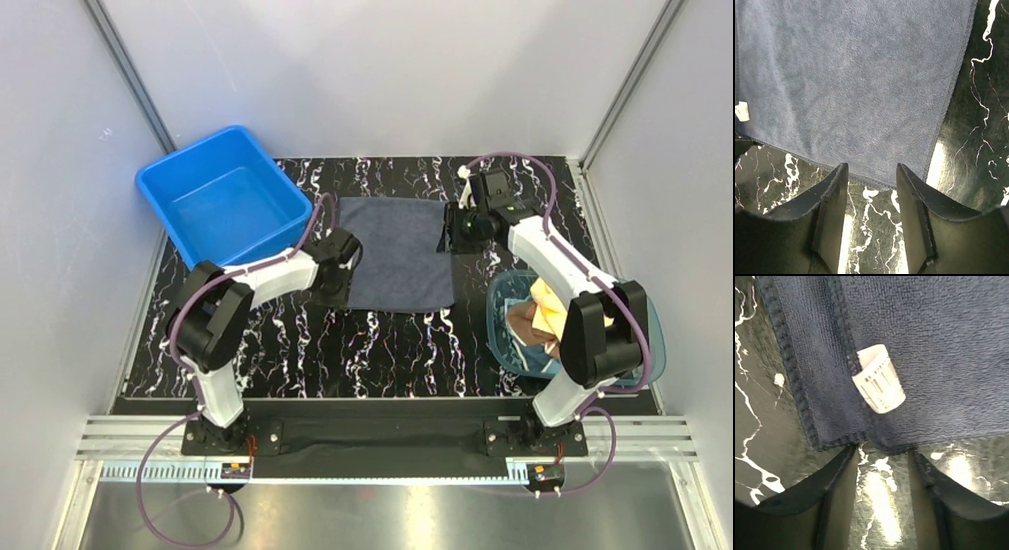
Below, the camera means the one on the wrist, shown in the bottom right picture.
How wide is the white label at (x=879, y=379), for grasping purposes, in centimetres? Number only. 1.8
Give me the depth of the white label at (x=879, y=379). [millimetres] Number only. 118
